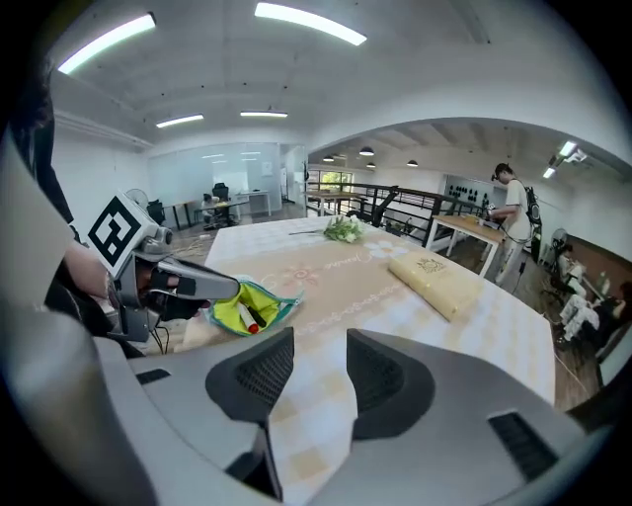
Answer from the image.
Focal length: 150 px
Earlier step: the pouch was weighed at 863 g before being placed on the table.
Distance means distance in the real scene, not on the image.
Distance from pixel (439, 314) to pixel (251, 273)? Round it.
47 cm
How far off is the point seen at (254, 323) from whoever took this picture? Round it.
18 cm
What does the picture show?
A wide-angle gripper view shows a table with a checkered cloth holding an open yellow-green pouch, a sprig of white flowers and a tan package, in a large room with people in the background.
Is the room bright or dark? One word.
Bright
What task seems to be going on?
Two grippers seem to be handling an open pouch with items inside it on a table.
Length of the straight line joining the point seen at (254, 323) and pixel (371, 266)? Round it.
35 cm
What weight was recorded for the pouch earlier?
The pouch was recorded at 863 g.
